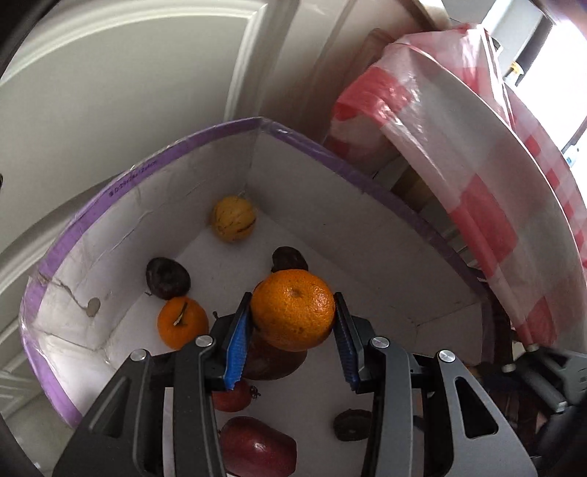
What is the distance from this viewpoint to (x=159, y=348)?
15.7 centimetres

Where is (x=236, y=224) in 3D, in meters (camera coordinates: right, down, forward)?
(-0.056, -0.018, 0.210)

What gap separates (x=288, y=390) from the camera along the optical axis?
0.572 feet

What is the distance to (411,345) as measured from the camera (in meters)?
0.243

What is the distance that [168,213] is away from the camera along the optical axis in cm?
16.5

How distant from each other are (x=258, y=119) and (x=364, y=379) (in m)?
0.197

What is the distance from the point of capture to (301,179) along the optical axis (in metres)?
0.209

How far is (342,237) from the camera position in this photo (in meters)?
0.234

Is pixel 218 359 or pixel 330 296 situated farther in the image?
pixel 330 296

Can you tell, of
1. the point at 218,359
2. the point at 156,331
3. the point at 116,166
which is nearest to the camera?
the point at 218,359

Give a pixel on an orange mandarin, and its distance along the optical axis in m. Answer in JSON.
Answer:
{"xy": [292, 309], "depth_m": 0.091}

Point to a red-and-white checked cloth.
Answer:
[487,173]

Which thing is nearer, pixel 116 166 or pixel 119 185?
pixel 119 185

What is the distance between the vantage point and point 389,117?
9.4cm

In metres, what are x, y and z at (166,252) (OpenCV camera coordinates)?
(-0.120, 0.009, 0.188)

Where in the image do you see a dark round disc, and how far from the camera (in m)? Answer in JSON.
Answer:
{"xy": [353, 425], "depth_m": 0.153}

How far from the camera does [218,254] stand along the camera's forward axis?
0.224 meters

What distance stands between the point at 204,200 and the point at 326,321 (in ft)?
0.538

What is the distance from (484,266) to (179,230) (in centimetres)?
24.4

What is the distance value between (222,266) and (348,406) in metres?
0.194
